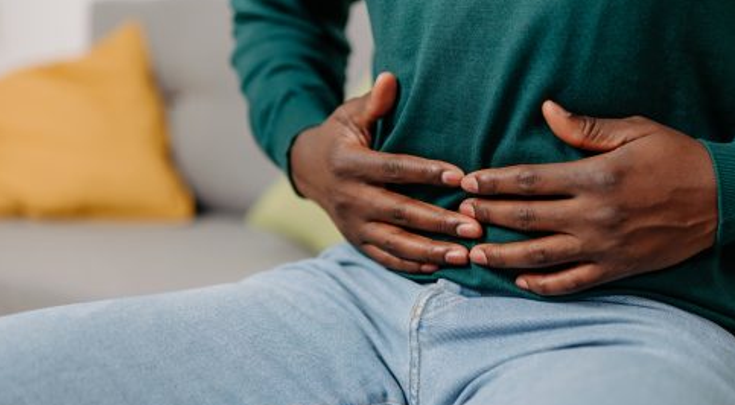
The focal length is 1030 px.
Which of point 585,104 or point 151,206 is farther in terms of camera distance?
point 151,206

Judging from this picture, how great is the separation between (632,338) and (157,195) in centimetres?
159

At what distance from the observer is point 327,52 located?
47.0 inches

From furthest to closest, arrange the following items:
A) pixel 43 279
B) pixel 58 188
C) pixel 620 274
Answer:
pixel 58 188 → pixel 43 279 → pixel 620 274

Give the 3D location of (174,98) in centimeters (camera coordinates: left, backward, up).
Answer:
(44, -240, 24)

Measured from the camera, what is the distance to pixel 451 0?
0.82 m

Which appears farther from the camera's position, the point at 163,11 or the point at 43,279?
the point at 163,11

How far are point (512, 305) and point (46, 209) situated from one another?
155cm

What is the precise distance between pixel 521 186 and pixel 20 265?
1.18 meters

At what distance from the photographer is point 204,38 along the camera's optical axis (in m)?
2.32

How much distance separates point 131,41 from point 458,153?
1.71 metres

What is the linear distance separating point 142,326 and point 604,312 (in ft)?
1.14

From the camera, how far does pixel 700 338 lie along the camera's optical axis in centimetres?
71

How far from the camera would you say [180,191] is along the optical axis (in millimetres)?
2207

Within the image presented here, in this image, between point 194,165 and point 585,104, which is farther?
point 194,165

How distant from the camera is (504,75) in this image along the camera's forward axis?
0.79 meters

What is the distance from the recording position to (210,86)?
2301 mm

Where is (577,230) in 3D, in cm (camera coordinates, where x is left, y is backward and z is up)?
(-15, -73, -2)

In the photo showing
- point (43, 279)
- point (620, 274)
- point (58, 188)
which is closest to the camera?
point (620, 274)

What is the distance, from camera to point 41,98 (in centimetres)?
224

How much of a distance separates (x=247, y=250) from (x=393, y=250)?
99cm

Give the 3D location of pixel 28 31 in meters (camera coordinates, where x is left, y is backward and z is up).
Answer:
(1.03, -3.23, 0.52)

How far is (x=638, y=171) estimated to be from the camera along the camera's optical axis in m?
0.72
